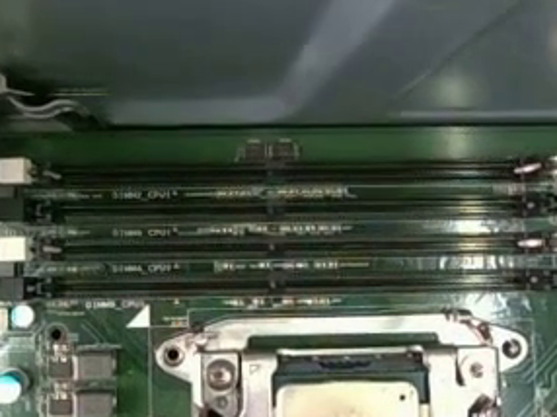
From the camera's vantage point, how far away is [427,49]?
0.506ft

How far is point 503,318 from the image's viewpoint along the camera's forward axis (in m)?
0.225

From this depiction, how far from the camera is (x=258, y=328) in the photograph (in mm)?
214

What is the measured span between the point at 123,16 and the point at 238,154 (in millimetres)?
88

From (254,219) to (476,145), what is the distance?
0.066 m

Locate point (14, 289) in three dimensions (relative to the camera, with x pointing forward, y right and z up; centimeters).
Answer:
(18.8, -6.6, -2.0)

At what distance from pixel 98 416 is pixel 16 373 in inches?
0.98

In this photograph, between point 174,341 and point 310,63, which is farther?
point 174,341

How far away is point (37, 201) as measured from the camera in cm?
19.6

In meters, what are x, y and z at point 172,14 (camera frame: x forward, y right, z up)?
(0.132, -0.018, 0.033)

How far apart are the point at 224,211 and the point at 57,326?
0.056 metres

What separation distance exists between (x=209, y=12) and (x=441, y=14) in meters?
0.039

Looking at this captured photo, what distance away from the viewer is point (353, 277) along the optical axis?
0.219m

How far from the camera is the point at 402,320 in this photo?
22.0 cm

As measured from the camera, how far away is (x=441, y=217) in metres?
0.222

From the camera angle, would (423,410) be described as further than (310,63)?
Yes

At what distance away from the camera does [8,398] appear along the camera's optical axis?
196 millimetres

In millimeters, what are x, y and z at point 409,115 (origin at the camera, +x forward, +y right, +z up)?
(219, 35, 25)

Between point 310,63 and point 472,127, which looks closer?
point 310,63

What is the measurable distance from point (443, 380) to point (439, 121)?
71 millimetres

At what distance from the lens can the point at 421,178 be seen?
22.2 centimetres
